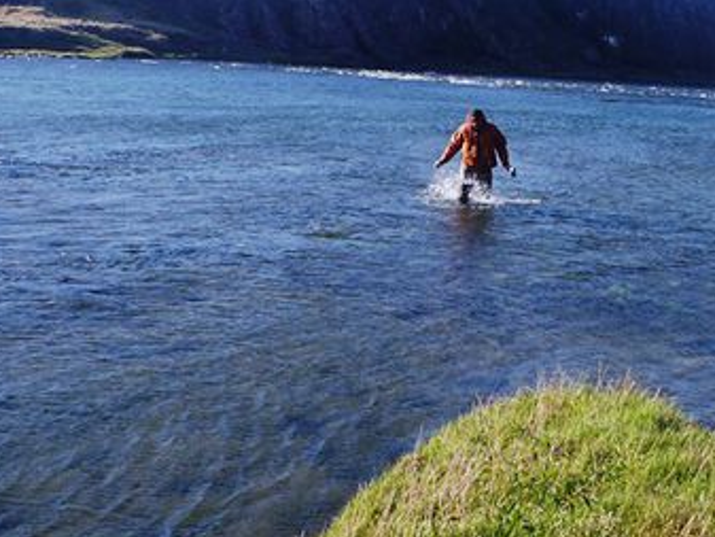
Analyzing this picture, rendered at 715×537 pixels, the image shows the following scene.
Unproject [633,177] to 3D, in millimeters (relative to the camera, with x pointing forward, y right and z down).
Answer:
(48941, 14450, -4776)

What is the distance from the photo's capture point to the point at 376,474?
537 inches

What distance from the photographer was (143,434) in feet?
48.5

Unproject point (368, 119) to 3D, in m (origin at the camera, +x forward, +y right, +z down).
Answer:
(72.39, 0.87, -11.23)

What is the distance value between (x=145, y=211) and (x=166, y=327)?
13592 mm

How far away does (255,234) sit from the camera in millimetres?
30084

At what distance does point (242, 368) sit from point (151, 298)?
5289mm

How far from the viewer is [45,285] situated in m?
23.1

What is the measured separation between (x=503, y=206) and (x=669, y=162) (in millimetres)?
24740

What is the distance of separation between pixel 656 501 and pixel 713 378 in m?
9.34

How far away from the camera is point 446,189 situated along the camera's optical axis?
133ft

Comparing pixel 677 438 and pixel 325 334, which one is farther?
pixel 325 334

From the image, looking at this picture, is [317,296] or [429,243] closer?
[317,296]

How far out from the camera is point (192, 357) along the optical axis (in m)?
18.3

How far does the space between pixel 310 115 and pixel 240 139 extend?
17.9m

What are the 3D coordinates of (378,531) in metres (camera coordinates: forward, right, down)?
(10.08, 0.24, 2.70)

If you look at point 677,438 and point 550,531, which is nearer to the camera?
point 550,531

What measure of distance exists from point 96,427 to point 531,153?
4573 centimetres

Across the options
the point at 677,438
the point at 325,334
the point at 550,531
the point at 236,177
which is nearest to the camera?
the point at 550,531

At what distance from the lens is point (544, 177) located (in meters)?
46.9

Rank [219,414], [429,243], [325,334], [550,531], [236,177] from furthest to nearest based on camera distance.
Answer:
[236,177], [429,243], [325,334], [219,414], [550,531]

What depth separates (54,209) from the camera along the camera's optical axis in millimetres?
32534

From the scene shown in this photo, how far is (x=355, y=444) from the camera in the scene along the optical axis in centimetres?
1472
